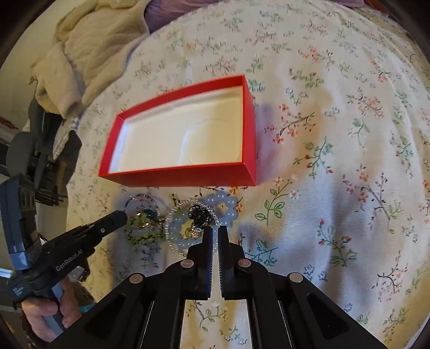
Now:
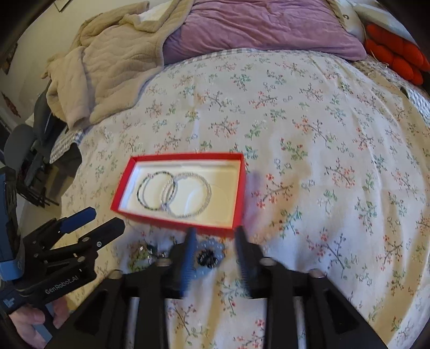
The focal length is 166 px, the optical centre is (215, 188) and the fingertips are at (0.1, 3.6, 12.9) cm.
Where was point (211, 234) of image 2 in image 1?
[219, 184]
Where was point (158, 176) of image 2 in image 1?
[148, 126]
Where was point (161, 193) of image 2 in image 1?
[152, 145]
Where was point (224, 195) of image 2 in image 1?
[228, 128]
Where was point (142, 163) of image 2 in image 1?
[130, 118]
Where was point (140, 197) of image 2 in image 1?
[130, 155]
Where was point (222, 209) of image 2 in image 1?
[228, 146]
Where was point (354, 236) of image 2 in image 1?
[395, 178]
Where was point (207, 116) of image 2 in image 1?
[200, 61]
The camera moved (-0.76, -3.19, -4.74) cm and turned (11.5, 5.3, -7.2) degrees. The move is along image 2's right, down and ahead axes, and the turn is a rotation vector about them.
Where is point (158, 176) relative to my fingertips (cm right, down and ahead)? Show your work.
In image 1: (148, 126)
Lens distortion: too large to triangulate
Depth by eye ~ 23.2 cm
Right of the camera ~ -8.4 cm
Down from the camera ~ -1.8 cm
Offset = (right, down, depth) - fingertips = (-8.4, -1.8, 23.2) - (0.1, 3.6, 12.9) = (-8.5, -5.4, 10.3) cm
Between the fingers? no
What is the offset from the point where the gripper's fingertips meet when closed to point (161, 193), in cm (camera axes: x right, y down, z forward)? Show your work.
In image 1: (152, 145)
Lens distortion: too large to triangulate
Depth by eye ~ 21.7 cm
Right of the camera ~ -7.4 cm
Down from the camera ~ 0.7 cm
Offset = (right, down, depth) - fingertips = (-7.4, 0.7, 21.7) - (0.1, 3.6, 12.9) = (-7.5, -2.9, 8.8) cm
Between the fingers? no
